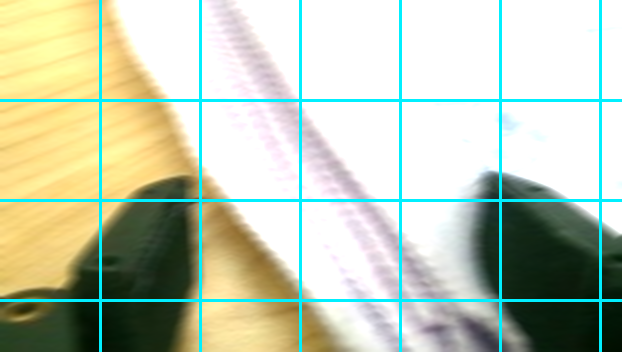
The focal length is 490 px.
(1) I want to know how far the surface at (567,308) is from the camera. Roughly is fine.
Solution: 7 cm
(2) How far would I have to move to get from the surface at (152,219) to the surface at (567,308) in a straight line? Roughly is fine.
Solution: 6 cm
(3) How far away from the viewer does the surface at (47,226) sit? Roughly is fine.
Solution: 11 cm
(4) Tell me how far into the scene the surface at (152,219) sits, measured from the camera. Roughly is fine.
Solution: 8 cm
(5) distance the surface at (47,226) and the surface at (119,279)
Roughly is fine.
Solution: 5 cm
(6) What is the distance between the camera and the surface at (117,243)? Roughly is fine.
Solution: 7 cm
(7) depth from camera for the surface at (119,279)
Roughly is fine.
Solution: 6 cm
